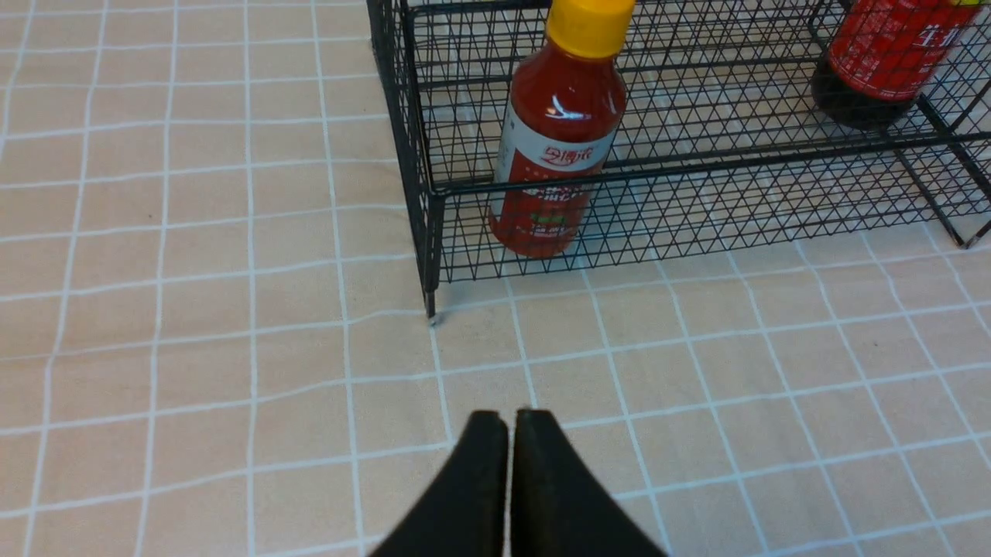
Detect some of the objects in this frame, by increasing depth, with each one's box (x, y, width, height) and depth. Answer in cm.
1. red sauce bottle: [488, 0, 147, 258]; 29.4 cm
2. black wire mesh rack: [368, 0, 623, 317]; 49.5 cm

